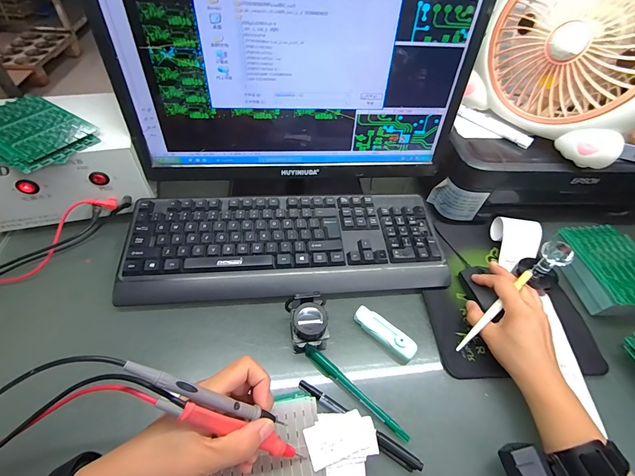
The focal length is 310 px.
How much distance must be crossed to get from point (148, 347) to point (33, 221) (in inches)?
10.21

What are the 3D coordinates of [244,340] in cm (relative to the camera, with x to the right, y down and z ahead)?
(-8.7, 12.3, 36.9)

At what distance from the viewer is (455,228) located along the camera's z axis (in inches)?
20.30

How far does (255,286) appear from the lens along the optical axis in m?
0.397

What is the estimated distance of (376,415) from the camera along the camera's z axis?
324mm

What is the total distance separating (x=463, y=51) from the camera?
380mm

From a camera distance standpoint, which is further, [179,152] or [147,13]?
[179,152]

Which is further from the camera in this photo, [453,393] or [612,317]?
[612,317]

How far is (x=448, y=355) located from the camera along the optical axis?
37.7cm

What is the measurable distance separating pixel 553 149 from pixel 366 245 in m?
0.316

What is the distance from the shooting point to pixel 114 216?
17.86 inches

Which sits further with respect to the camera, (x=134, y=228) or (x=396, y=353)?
(x=134, y=228)

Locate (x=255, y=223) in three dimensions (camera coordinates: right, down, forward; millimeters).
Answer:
(-88, -21, 439)

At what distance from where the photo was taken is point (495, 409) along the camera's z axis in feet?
1.118

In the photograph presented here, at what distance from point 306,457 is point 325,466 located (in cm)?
1.8

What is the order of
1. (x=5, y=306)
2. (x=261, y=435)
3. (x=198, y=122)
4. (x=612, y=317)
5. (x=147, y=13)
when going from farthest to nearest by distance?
(x=198, y=122) → (x=612, y=317) → (x=5, y=306) → (x=147, y=13) → (x=261, y=435)

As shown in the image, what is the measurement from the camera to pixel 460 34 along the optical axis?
14.53 inches

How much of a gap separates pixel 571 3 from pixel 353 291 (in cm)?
51.6

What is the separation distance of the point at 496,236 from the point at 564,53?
0.252 meters

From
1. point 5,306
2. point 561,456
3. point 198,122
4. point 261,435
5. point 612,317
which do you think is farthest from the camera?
point 198,122

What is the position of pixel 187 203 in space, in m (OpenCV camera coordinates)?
(-0.189, -0.049, 0.449)

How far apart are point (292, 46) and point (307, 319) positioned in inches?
12.33

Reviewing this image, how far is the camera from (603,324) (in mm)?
421
